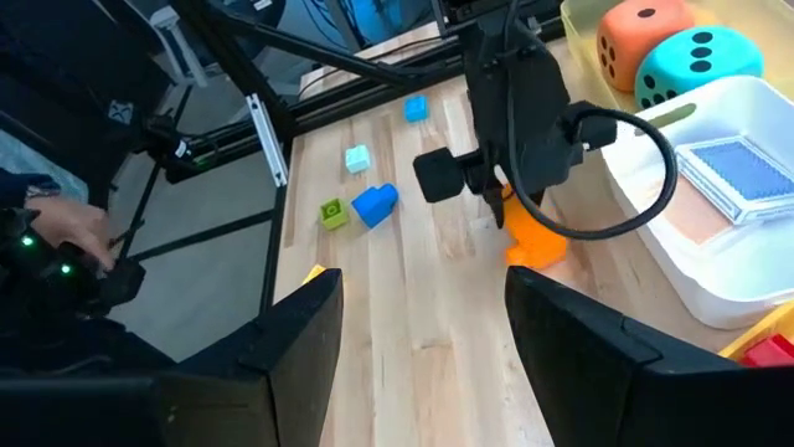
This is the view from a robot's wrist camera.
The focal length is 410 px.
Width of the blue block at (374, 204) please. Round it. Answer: Maybe 6 centimeters.
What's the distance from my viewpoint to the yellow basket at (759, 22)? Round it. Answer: Roughly 43 centimeters from the viewpoint.
